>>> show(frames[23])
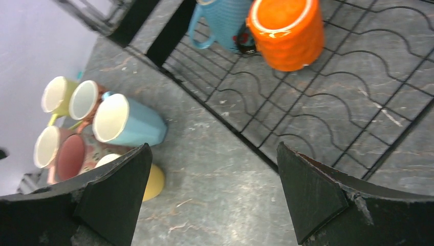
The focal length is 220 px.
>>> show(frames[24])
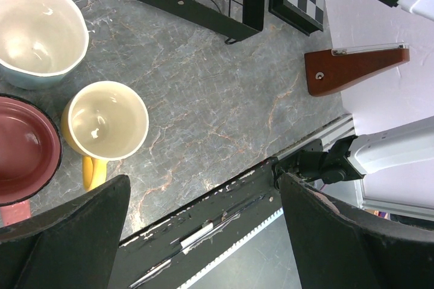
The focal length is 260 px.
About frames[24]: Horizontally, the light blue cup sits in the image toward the left.
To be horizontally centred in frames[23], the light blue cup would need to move right.
